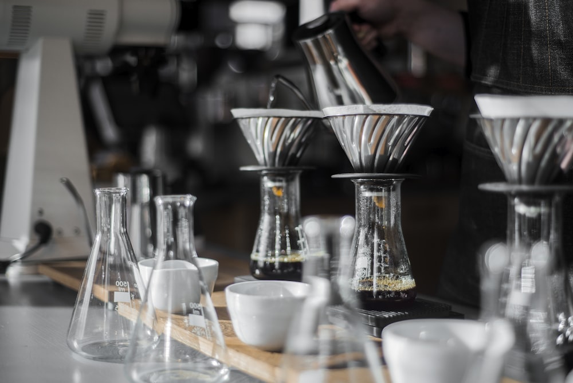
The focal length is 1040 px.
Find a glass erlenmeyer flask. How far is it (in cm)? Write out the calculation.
Location: (106, 286)
Edges: (101, 360), (117, 188)
Apparent span = √((117 − 101)² + (360 − 188)²) = 173 px
Real span ≈ 18.0 cm
Depth = focal length × real span / apparent span = 1040 × 18.0 / 173 = 108.2 cm
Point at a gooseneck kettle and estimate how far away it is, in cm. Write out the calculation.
Location: (341, 63)
Edges: (306, 23), (375, 102)
Apparent span = √((375 − 306)² + (102 − 23)²) = 105 px
Real span ≈ 13.4 cm
Depth = focal length × real span / apparent span = 1040 × 13.4 / 105 = 132.7 cm
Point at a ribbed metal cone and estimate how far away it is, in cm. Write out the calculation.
Location: (376, 133)
Edges: (336, 136), (419, 129)
Apparent span = √((419 − 336)² + (136 − 129)²) = 83 px
Real span ≈ 8.6 cm
Depth = focal length × real span / apparent span = 1040 × 8.6 / 83 = 107.8 cm
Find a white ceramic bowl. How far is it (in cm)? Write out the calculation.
Location: (265, 310)
Edges: (232, 325), (309, 289)
Apparent span = √((309 − 232)² + (325 − 289)²) = 85 px
Real span ≈ 8.1 cm
Depth = focal length × real span / apparent span = 1040 × 8.1 / 85 = 99.1 cm
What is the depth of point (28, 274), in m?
1.570
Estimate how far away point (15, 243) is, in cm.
159.0
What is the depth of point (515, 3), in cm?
143.3
